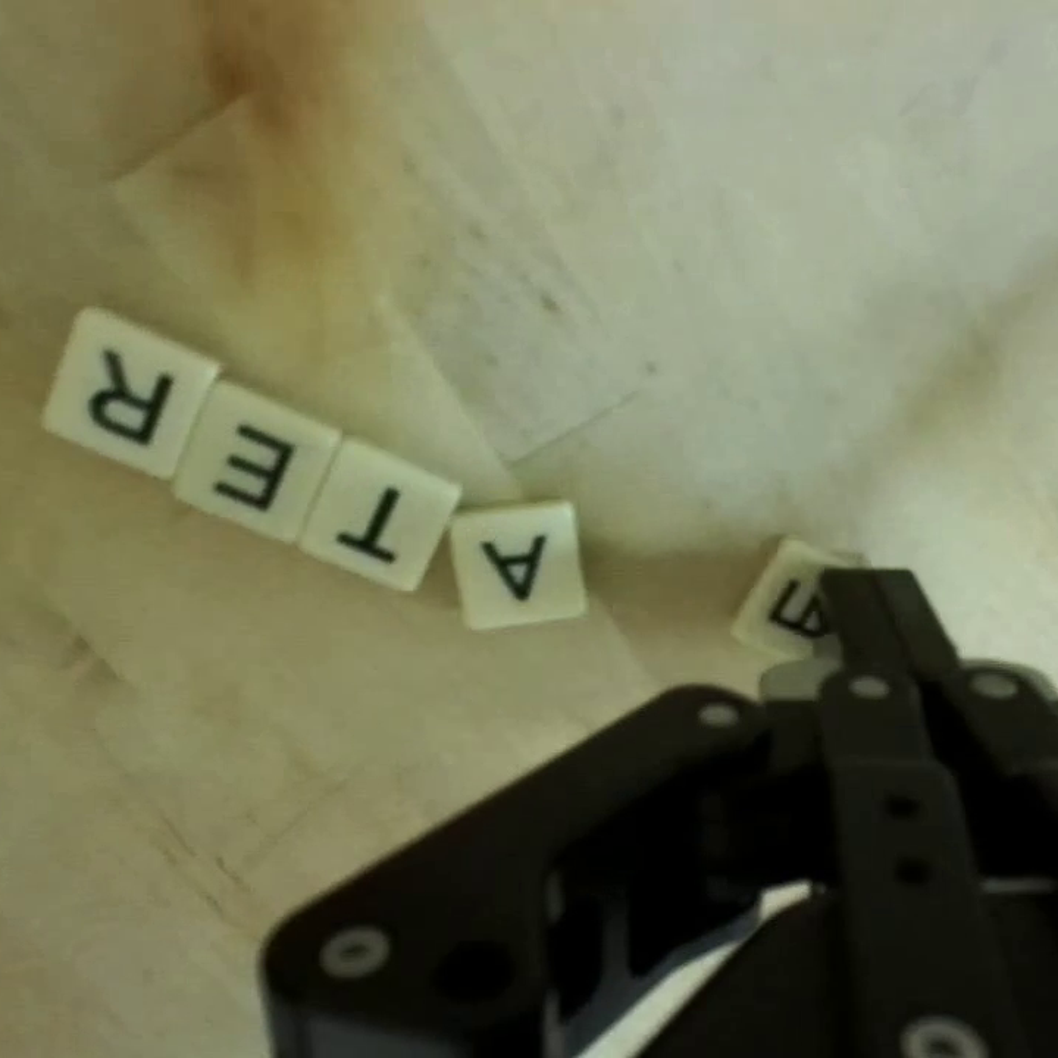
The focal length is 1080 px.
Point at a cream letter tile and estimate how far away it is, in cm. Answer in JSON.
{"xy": [782, 592], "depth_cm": 17.4}
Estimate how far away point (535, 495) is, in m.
0.165
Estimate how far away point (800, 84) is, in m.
0.145
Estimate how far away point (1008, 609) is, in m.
0.180
